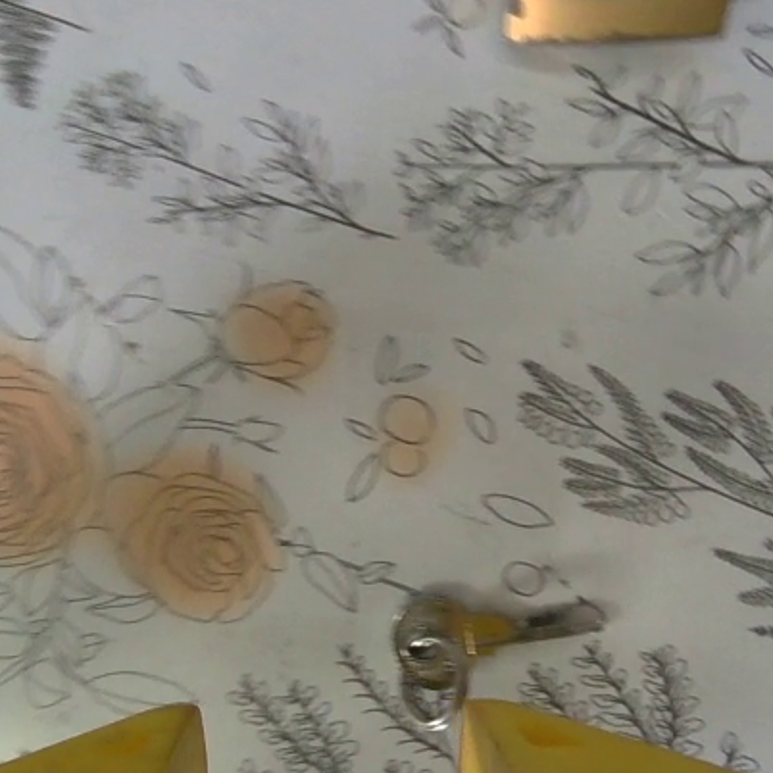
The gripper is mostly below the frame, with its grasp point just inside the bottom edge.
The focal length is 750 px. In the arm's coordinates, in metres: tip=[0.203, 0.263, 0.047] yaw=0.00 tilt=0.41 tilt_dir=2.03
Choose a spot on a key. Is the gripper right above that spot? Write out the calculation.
Key: at (473, 635)
Going straight down, the gripper lands at: (371, 649)
Error right in the image ~ 0.018 m
Error up in the image ~ 0.003 m
Image right, in the arm's axes = (cos(yaw), sin(yaw)) = (cos(0.00), sin(0.00)) = (1.000, 0.000)
Image up, in the arm's axes = (-sin(yaw), cos(yaw)) = (0.000, 1.000)
Move = error right * image right + error up * image up = 0.018 * (1.000, 0.000) + 0.003 * (0.000, 1.000) = (0.018, 0.003) m
Target = tip + move = (0.203, 0.263) + (0.018, 0.003) = (0.221, 0.266) m
Length of the move = sqrt(0.018**2 + 0.003**2) = 0.018 m
Lined up (within 0.02 m)? 0.018 < 0.02, so yes
